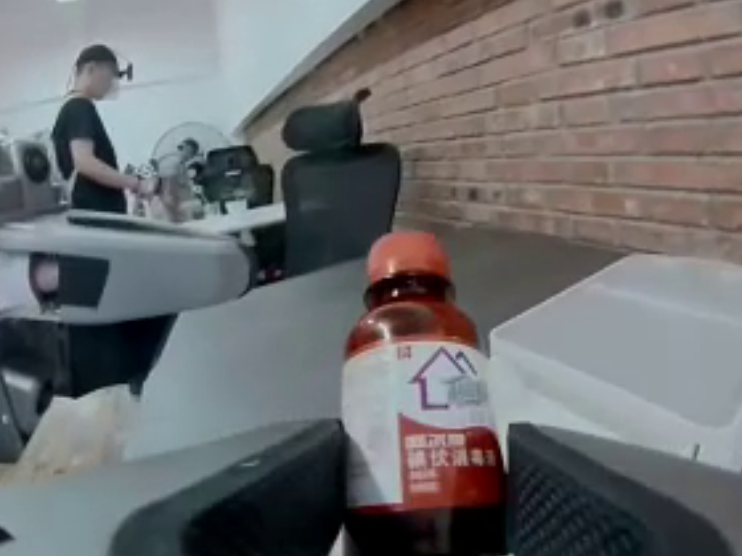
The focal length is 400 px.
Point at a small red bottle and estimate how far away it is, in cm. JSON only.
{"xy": [425, 467], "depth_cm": 9.7}
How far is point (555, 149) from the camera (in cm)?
83.9
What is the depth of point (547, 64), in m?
0.80
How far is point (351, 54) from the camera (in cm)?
156.7
